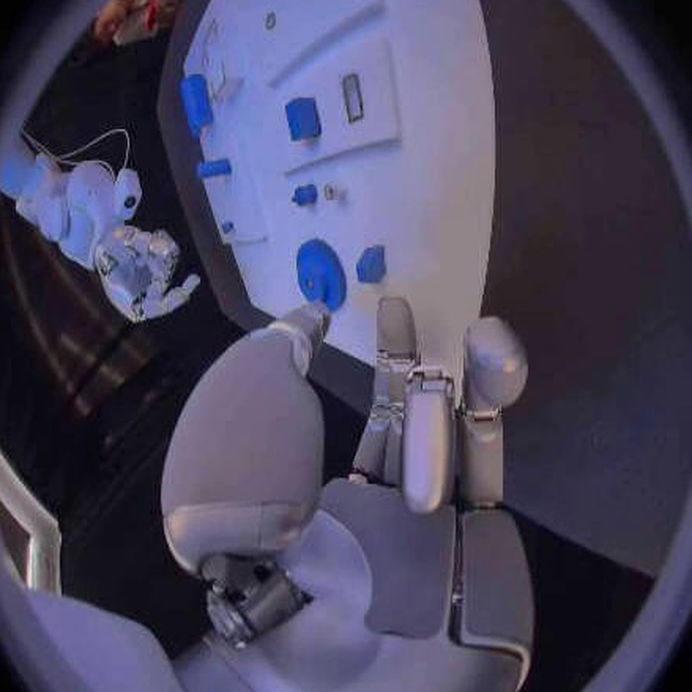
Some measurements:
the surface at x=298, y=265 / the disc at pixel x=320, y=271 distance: 0.032 m
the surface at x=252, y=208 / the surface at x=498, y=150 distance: 0.247 m
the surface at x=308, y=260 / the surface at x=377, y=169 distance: 0.095 m
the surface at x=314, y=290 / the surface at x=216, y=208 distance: 0.239 m
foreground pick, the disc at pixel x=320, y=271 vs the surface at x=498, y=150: the surface at x=498, y=150
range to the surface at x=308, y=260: 0.193 m
